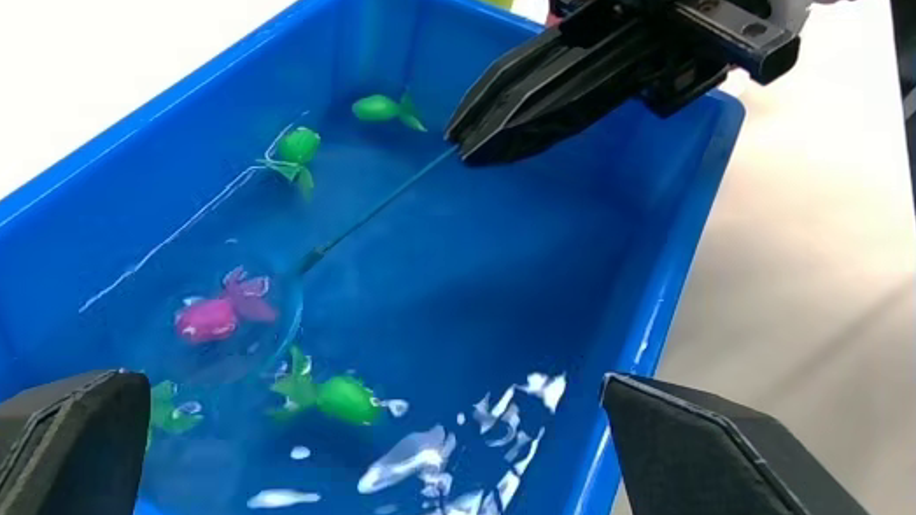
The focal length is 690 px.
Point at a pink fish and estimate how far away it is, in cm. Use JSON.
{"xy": [212, 319], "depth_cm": 25.1}
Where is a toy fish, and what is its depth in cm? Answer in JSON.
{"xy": [342, 398], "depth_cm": 23.0}
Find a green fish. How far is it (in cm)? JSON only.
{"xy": [298, 146], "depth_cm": 30.8}
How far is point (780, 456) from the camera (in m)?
0.07
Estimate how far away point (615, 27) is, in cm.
22.2
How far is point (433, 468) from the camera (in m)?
0.23
